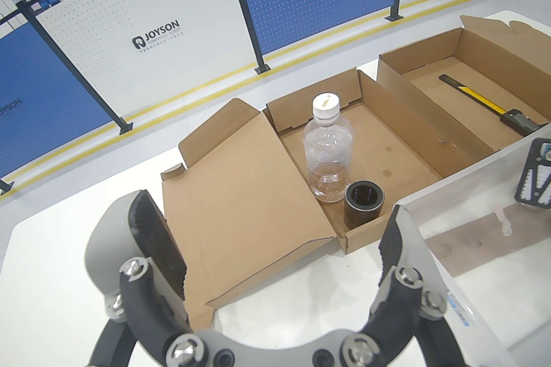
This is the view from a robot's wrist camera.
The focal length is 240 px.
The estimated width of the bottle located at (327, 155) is 6.4 cm.
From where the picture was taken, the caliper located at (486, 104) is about 43.0 cm away.
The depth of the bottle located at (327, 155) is 30.7 cm.
